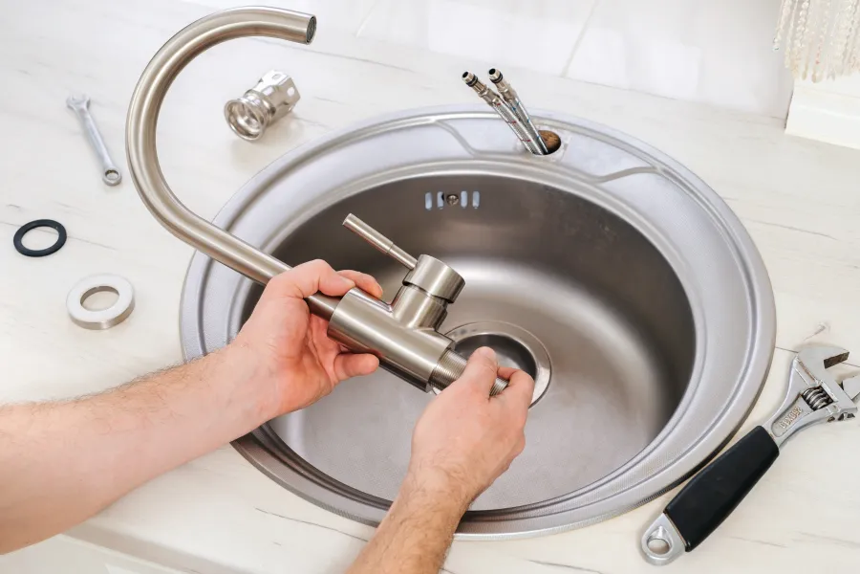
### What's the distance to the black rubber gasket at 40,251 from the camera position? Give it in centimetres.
About 112.8 cm.

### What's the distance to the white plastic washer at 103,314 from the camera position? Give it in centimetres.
About 107.3 cm.

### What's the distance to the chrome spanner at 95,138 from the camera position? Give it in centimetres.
About 121.1 cm.

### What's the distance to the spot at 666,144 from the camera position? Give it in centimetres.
About 117.2 cm.

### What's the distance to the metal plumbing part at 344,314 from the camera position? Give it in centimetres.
About 102.4 cm.

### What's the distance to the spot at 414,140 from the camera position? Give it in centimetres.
About 121.7 cm.

